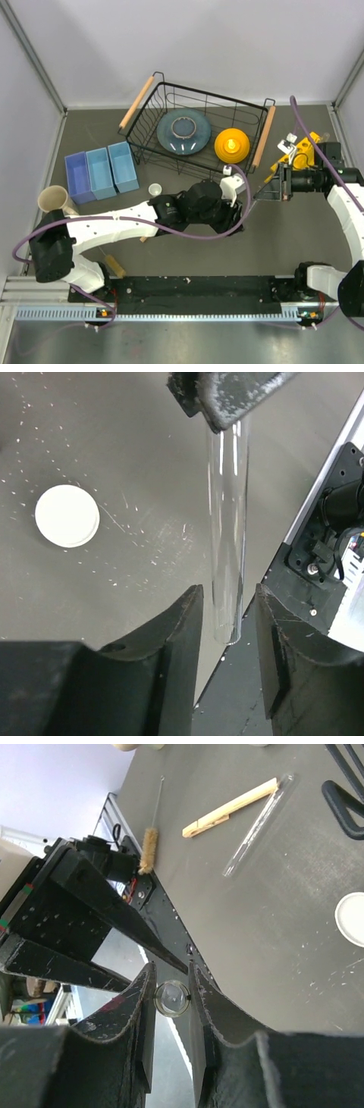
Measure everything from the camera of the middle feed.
How much more forward travel do the fingers need to be level with the small white round disc at column 66, row 517, in centimetres?
~10.3 centimeters
With respect to the gripper, is the small white round disc at column 66, row 517 located on the left or on the right?
left
